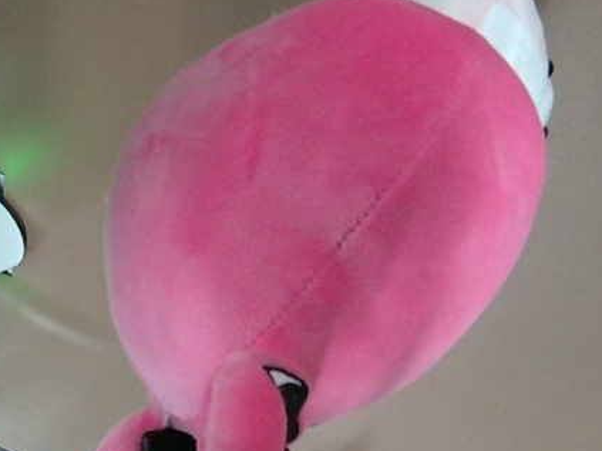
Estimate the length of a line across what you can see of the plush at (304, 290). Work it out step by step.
Real span ≈ 11.5 cm
Edges: (122, 156), (420, 375)
Span in pixels = √((420 - 122)² + (375 - 156)²) = 370 px
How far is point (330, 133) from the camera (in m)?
0.15
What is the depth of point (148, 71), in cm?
52.3
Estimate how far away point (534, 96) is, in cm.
30.5
